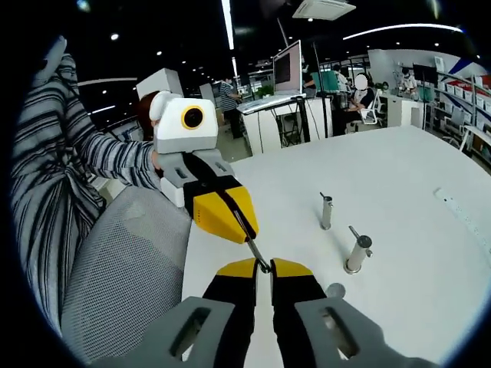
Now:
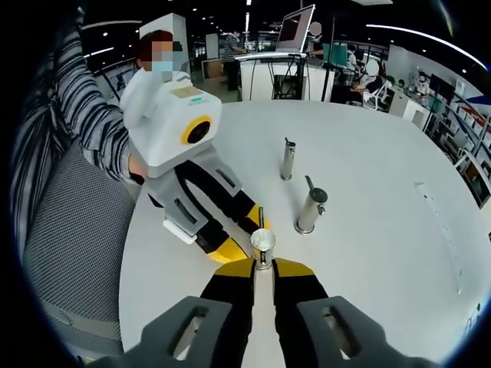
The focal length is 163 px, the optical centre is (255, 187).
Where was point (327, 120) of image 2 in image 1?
[343, 156]
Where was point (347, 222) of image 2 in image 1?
[385, 251]
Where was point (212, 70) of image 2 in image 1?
hidden
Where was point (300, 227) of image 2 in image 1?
[349, 268]
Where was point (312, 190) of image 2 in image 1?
[359, 238]
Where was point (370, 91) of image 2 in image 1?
[366, 106]
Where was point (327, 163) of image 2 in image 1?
[356, 202]
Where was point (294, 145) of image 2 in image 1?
[331, 199]
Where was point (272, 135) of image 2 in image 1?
[300, 186]
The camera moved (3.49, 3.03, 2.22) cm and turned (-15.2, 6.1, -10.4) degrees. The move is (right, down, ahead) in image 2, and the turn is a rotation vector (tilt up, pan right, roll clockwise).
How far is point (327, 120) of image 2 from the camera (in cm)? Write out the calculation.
Match in image 1: (343, 156)
Lens distortion: too large to triangulate
Depth by eye ≈ 40.3 cm
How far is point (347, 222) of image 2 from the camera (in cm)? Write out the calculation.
Match in image 1: (385, 251)
Lens distortion: too large to triangulate
Depth by eye ≈ 19.6 cm
